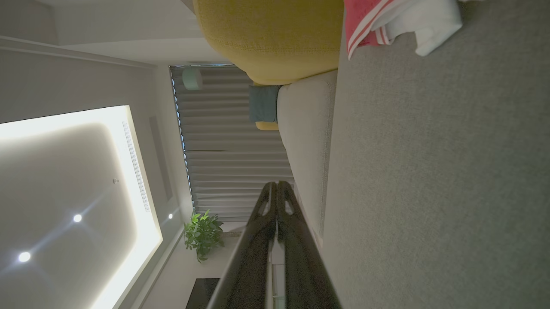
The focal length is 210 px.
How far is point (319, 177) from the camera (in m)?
0.669
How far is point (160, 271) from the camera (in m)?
3.271
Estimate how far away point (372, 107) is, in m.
0.233
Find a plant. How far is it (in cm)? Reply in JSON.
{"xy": [203, 230], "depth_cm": 358.1}
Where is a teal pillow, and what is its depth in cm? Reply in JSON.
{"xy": [262, 93], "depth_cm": 273.2}
